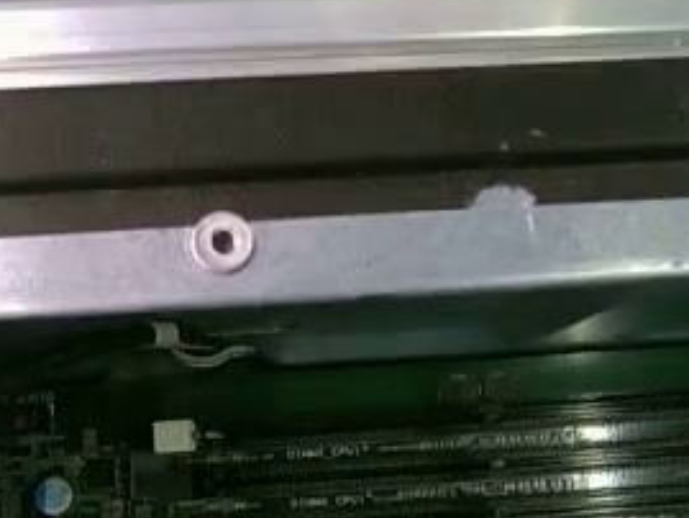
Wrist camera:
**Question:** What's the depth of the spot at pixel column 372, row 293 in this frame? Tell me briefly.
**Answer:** 3.2 inches or so.

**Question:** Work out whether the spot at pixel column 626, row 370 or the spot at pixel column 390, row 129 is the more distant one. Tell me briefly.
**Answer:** Farther: the spot at pixel column 626, row 370

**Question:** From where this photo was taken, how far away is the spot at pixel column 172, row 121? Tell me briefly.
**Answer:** Looks like 3.2 inches.

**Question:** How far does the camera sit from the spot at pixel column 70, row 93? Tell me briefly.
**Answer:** 3.2 inches.

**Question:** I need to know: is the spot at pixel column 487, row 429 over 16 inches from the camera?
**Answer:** no

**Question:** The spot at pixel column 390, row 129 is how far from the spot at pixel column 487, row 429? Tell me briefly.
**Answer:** Around 6.3 inches.

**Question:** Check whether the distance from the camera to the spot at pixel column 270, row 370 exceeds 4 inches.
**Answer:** yes

